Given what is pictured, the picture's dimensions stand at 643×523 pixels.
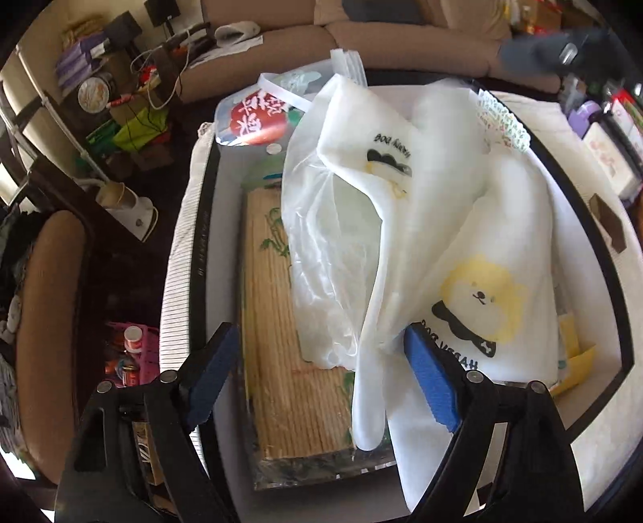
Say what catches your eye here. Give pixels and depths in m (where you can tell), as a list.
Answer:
- white plastic bag [437, 225]
- bamboo mat [281, 322]: 0.142 m
- white glove [367, 406]: 0.090 m
- black-rimmed box [579, 209]

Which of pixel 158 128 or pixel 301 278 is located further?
pixel 158 128

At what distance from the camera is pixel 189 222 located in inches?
11.24

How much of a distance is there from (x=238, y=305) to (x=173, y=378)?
93mm

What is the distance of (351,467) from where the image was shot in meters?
0.096

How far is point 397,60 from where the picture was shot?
25.10 inches

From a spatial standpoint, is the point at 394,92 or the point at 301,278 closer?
the point at 301,278

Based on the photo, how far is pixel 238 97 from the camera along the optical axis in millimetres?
154

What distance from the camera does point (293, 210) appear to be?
0.450ft

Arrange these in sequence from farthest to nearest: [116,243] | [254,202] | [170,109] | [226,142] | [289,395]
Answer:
1. [170,109]
2. [116,243]
3. [254,202]
4. [226,142]
5. [289,395]

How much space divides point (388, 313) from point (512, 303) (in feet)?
0.262

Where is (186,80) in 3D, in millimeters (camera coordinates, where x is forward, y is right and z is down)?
(623, -481, -649)

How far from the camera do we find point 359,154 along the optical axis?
11.9 cm

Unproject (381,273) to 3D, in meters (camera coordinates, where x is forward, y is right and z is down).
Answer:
(0.099, 0.025, 0.006)

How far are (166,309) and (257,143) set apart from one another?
0.673 ft

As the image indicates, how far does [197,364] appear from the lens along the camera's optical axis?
0.074 metres

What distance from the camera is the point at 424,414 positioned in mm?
91

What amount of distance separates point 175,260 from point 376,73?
2.881ft
